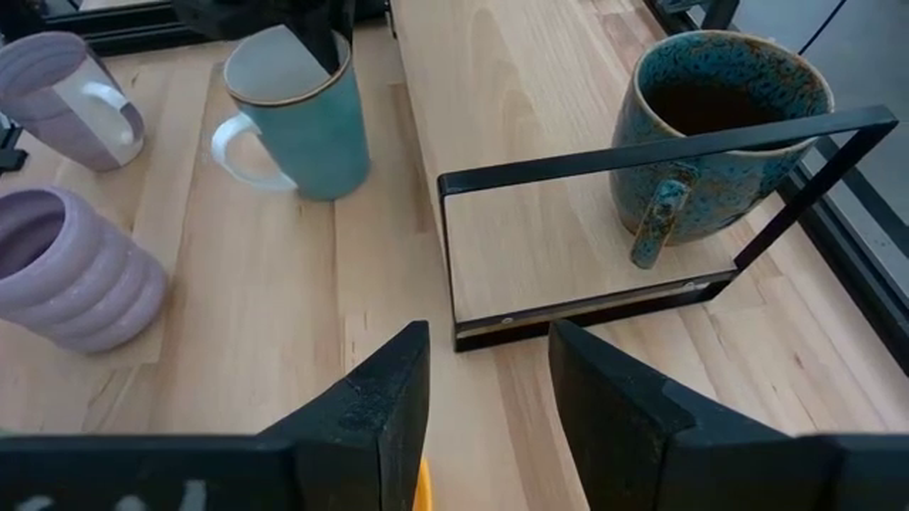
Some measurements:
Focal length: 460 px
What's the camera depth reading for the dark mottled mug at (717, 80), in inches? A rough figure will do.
11 in.
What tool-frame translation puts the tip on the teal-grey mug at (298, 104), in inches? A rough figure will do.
5 in to the left, 2 in up, 9 in forward.
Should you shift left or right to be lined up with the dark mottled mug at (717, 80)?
Right.
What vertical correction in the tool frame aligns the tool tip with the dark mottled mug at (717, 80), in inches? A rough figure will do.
2 in up.
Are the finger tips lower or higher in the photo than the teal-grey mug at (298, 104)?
Lower.
